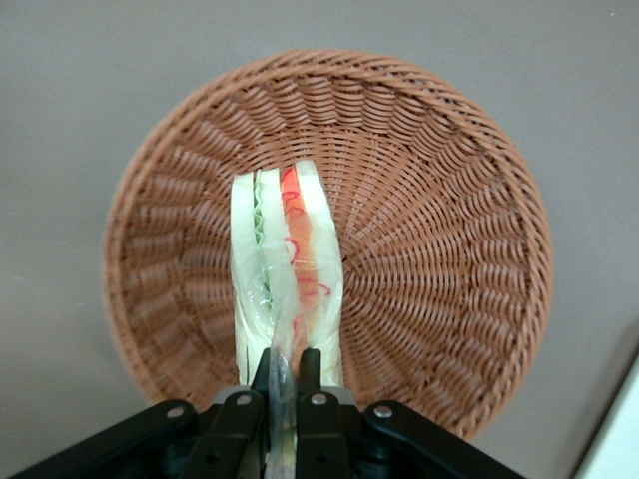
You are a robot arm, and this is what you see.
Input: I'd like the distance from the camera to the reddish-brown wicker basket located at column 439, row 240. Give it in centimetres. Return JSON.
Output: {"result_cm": 28.7}
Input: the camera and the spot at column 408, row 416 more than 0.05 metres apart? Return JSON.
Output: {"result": true}
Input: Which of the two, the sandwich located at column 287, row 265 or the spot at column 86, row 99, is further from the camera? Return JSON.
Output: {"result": "spot at column 86, row 99"}
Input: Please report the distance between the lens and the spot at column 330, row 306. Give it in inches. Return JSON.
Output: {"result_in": 7.1}
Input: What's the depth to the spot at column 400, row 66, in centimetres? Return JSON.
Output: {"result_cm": 23.0}
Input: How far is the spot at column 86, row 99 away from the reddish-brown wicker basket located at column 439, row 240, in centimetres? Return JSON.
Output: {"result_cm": 28.6}
